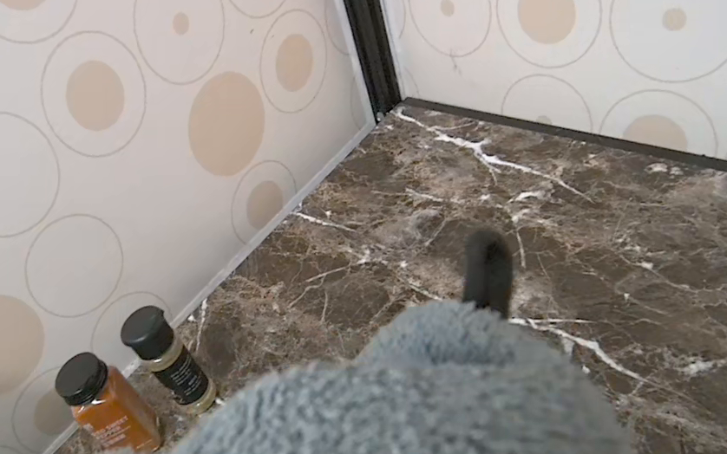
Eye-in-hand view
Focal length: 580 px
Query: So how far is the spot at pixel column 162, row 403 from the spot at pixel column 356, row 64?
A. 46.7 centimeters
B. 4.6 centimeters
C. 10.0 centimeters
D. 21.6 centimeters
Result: A.
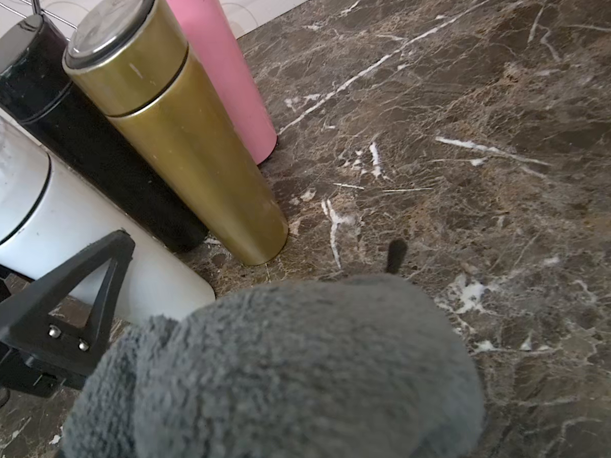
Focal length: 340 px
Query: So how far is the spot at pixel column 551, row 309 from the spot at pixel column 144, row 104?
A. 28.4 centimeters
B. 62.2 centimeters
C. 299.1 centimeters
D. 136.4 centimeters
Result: A.
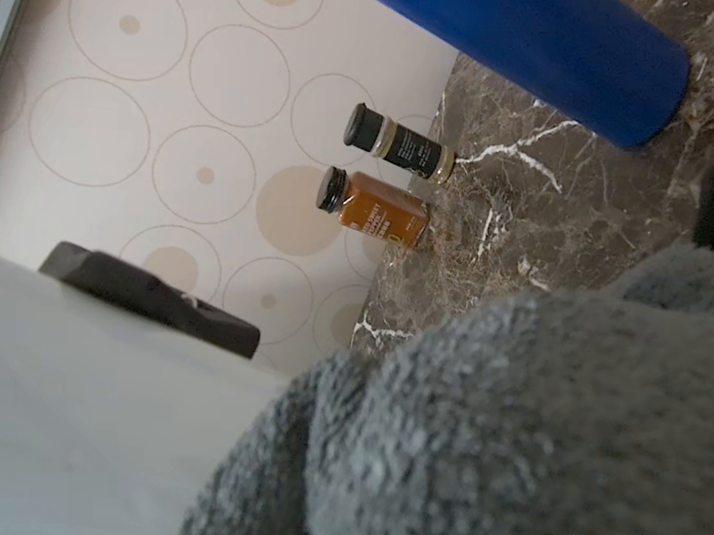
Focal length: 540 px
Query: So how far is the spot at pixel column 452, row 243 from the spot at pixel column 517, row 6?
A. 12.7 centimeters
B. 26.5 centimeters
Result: B.
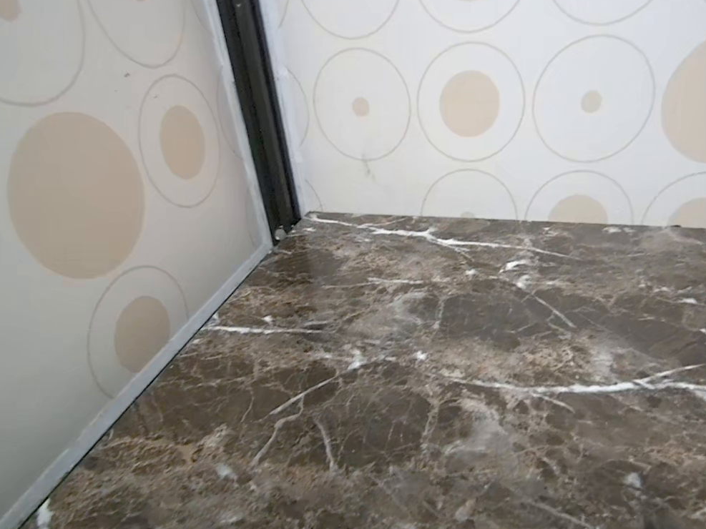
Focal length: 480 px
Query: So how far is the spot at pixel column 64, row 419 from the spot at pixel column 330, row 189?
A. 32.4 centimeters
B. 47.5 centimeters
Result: A.
